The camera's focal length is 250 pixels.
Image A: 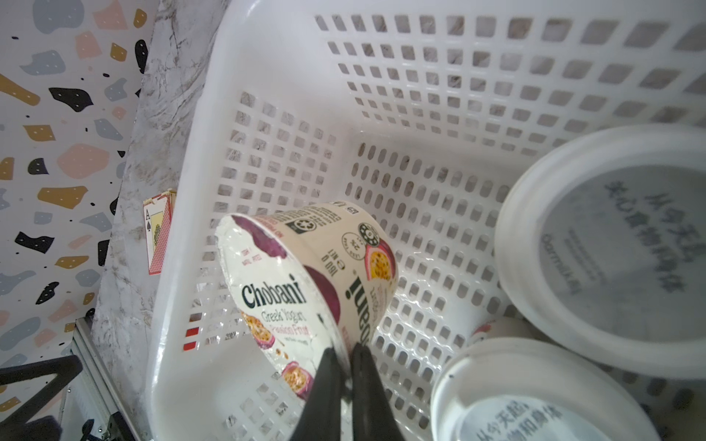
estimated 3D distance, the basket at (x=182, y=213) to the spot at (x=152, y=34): 42.5 centimetres
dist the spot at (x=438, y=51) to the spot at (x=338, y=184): 12.4 centimetres
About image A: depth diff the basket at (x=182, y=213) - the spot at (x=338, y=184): -7.2 centimetres
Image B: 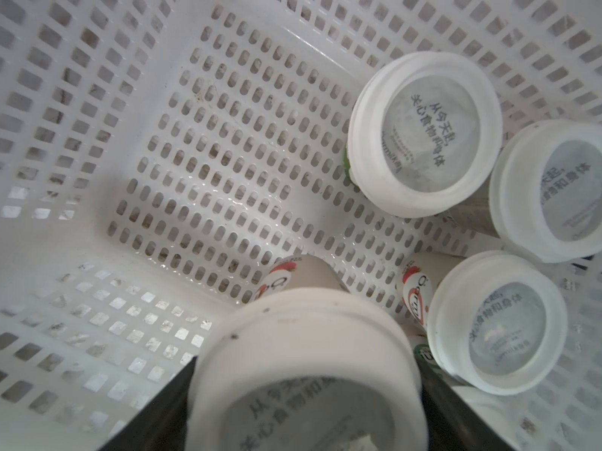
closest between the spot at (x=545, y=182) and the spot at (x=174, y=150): the spot at (x=545, y=182)
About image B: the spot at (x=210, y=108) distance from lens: 18.0 centimetres
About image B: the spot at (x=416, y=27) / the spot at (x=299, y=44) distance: 7.9 centimetres
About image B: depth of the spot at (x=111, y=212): 18.5 centimetres
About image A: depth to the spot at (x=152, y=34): 38.8 centimetres
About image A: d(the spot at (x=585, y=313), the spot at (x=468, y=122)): 9.3 centimetres
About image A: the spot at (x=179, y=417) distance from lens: 15.7 centimetres
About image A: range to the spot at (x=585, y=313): 7.7 centimetres
